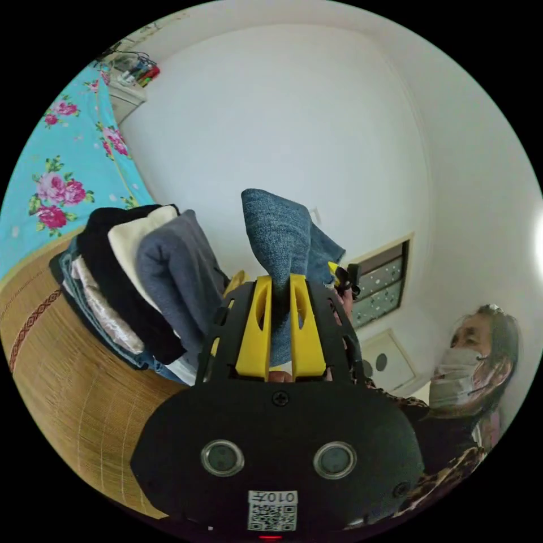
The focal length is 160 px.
**Question:** What's the spatial distance between the surface at column 363, row 198 and the surface at column 220, row 171? (in m) Answer in JSON.
**Answer:** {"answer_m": 1.25}

**Question:** In this picture, how far from the camera is the surface at column 346, row 162? (in m) Answer in JSON.
**Answer:** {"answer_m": 1.03}

**Question:** Guess how far the surface at column 220, row 171 is from the lens. (in m) Answer in JSON.
**Answer:** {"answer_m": 1.00}

**Question:** Quick one: depth of the surface at column 158, row 379? (in m) Answer in JSON.
**Answer:** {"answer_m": 0.37}

